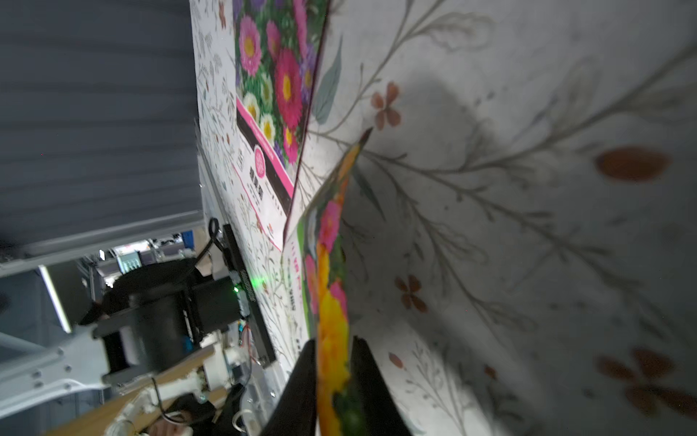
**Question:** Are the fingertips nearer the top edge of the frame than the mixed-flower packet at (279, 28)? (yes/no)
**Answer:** No.

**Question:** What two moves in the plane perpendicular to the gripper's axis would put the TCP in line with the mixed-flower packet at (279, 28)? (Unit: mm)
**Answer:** Move 30 millimeters left and 111 millimeters up.

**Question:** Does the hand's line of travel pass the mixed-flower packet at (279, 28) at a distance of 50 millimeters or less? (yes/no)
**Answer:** No

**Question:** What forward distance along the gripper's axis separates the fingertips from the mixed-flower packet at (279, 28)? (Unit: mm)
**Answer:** The mixed-flower packet at (279, 28): 84 millimeters.

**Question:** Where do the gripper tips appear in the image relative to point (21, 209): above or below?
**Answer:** In the image, the gripper tips are below point (21, 209).

